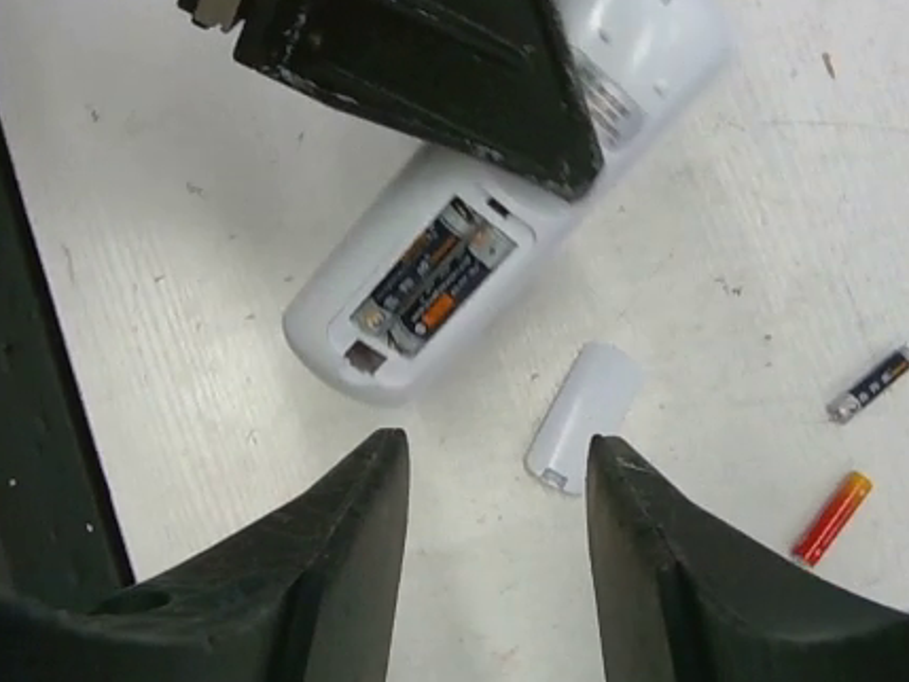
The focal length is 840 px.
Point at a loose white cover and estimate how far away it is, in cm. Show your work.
Pixel: (583, 414)
Edge pixels: (547, 487), (620, 350)
Apparent span = √((620 - 547)² + (487 - 350)²) = 155 px
True span ≈ 6.3 cm
Distance = focal length · true span / apparent span = 840 · 6.3 / 155 = 34.1 cm
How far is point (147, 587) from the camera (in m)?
0.079
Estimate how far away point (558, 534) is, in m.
0.335
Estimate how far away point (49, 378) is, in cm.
32.8
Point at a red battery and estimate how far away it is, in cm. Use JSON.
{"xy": [829, 517], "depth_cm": 33.6}
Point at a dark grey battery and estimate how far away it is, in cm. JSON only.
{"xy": [871, 382], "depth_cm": 34.5}
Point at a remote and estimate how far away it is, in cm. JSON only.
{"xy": [653, 34], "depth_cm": 19.2}
